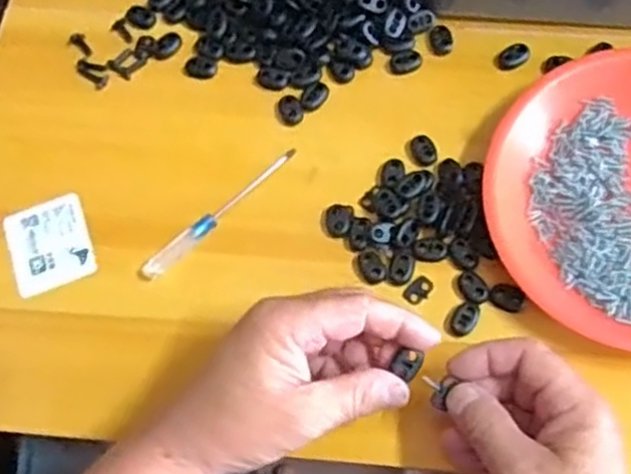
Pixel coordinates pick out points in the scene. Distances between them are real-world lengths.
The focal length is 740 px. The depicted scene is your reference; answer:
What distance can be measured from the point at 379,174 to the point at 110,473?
239mm

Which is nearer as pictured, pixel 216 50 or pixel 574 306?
pixel 574 306

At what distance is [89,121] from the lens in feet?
1.76

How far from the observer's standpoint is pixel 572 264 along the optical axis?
0.43 meters

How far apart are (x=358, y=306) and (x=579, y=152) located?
193 mm

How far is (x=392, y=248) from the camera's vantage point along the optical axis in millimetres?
453

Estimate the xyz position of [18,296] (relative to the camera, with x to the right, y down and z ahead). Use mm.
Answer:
(-184, 39, 491)

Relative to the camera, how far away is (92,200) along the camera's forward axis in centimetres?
51.2

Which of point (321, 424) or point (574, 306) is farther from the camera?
point (574, 306)

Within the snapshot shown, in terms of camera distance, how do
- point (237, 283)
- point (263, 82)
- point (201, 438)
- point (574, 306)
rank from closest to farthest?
point (201, 438) < point (574, 306) < point (237, 283) < point (263, 82)

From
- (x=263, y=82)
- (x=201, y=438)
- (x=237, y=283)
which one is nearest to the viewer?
(x=201, y=438)

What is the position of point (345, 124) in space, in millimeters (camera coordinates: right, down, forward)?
(21, -75, 502)

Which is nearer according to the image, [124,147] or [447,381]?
[447,381]

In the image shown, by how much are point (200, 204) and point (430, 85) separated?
0.564 feet

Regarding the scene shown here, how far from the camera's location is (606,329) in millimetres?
404

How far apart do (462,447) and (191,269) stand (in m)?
0.20

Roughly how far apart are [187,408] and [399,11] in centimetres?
30.0

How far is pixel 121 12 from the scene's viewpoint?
565mm

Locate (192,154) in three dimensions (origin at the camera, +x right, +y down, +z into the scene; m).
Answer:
(-0.079, -0.053, 0.509)

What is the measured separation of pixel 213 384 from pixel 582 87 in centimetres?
29.6

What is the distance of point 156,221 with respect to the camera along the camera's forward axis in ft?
1.62

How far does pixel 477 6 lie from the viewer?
0.52 meters

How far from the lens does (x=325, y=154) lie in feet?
1.63
